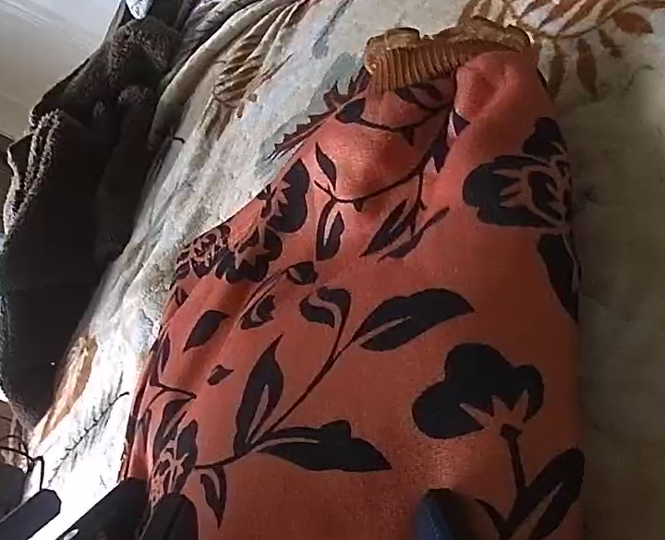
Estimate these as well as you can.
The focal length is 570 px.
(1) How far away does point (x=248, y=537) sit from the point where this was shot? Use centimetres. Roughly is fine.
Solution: 13 centimetres.
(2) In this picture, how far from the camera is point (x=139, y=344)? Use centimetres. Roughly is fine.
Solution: 40 centimetres.
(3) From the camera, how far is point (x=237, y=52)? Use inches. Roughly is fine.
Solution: 24 inches.
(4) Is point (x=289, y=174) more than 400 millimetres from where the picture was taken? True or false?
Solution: False.
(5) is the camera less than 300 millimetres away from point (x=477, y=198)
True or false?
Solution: True.
